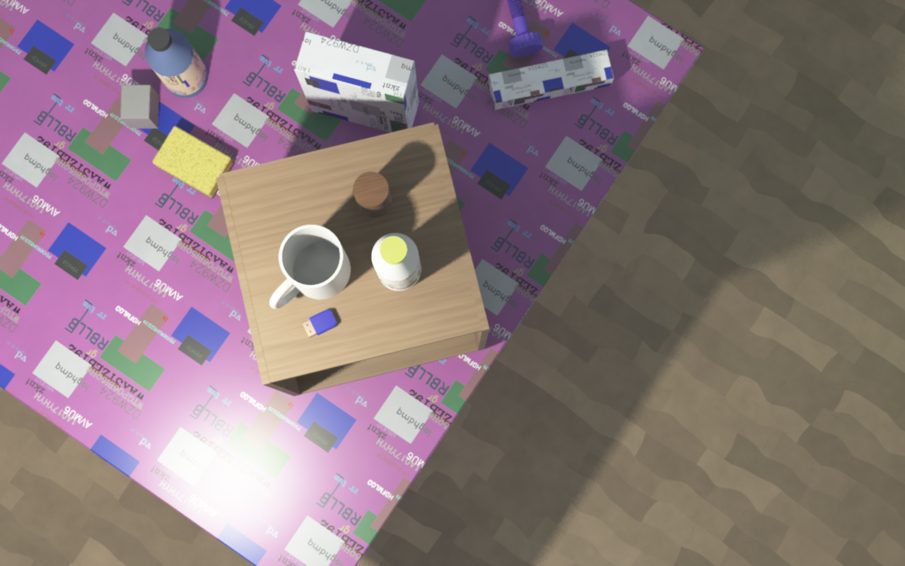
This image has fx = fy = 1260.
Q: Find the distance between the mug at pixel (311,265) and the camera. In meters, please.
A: Around 1.52m.
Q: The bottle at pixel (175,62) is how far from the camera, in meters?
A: Around 1.73m.
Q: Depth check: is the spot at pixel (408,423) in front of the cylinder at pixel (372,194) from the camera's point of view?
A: No.
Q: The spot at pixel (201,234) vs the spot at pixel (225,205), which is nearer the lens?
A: The spot at pixel (225,205).
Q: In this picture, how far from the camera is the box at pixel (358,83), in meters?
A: Around 1.66m.
